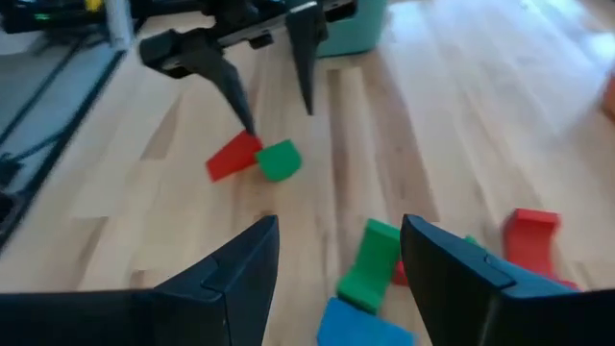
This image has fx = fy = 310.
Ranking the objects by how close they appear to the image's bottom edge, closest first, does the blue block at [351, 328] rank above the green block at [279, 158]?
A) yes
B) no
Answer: A) yes
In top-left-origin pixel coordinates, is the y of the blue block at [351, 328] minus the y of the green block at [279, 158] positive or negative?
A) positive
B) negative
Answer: A) positive
